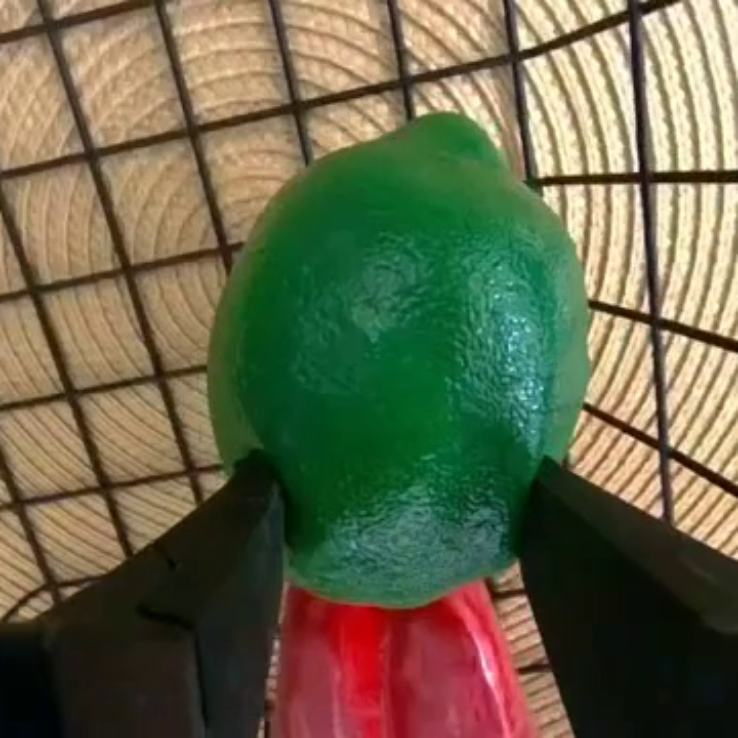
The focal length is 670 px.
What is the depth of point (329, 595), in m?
0.103
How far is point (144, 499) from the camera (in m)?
0.193
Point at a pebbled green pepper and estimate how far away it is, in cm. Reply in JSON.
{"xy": [396, 359], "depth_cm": 9.0}
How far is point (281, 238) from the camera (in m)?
0.095
